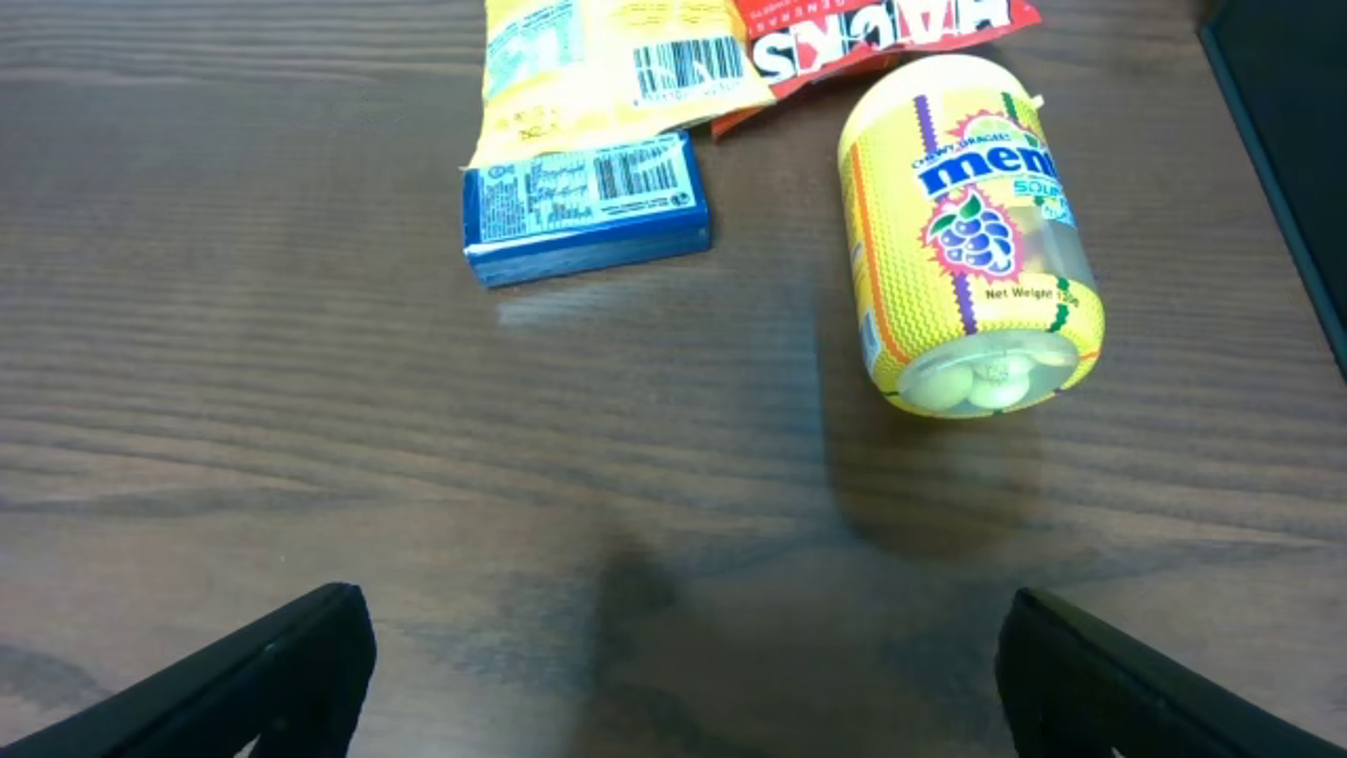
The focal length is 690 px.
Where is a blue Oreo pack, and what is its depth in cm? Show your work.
Location: (586, 209)
Opposite edges: (464, 230), (702, 189)
Apparent size = √((702 − 464)² + (230 − 189)²) = 242 px
Real size ≈ 7.6 cm
Distance from the camera = focal length × real size ÷ apparent size = 690 × 7.6 ÷ 242 = 21.7 cm
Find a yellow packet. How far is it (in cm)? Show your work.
Location: (611, 70)
Opposite edges: (485, 83), (765, 83)
Apparent size = 765 − 485 = 280 px
Real size ≈ 10.2 cm
Distance from the camera = focal length × real size ÷ apparent size = 690 × 10.2 ÷ 280 = 25.1 cm
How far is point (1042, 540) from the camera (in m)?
0.178
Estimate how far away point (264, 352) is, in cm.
22.5
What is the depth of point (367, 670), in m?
0.097
